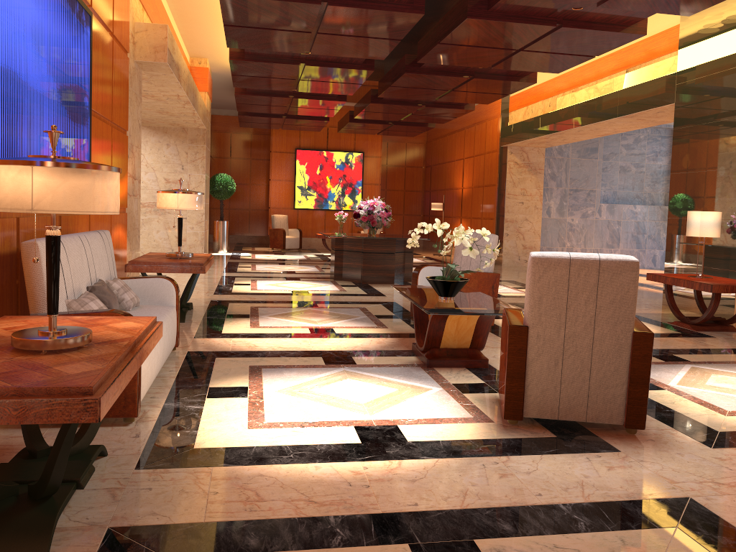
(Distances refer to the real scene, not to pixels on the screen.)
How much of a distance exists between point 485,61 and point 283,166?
10.2 meters

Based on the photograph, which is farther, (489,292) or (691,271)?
(691,271)

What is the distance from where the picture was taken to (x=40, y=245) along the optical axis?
128 inches

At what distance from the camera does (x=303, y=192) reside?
18286 millimetres

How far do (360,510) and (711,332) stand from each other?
5.60m

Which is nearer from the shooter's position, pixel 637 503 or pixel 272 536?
pixel 272 536

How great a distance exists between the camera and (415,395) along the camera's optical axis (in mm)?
3992

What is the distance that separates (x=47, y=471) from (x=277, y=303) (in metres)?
5.48

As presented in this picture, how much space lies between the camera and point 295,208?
1828 centimetres

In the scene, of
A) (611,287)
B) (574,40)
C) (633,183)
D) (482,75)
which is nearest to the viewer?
(611,287)

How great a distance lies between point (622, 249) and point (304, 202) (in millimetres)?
8590

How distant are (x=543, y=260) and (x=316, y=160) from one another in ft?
50.6

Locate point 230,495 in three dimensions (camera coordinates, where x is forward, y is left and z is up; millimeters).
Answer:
(2523, 545, -971)

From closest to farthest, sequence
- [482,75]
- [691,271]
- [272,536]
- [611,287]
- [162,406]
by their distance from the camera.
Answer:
[272,536], [611,287], [162,406], [691,271], [482,75]

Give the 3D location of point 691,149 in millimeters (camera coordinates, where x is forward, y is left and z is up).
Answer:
(8237, -4179, 1302)

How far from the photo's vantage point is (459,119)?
1782 cm

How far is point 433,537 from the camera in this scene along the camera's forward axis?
2.25 metres

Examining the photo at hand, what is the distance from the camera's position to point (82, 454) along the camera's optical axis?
263 centimetres

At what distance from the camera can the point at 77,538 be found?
2.16 metres

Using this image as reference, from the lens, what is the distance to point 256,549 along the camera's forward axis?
2131 mm

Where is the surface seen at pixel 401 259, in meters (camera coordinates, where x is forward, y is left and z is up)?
(10.46, -0.55, -0.14)

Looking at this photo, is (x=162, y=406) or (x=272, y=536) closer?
(x=272, y=536)

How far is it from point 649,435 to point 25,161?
10.5 feet
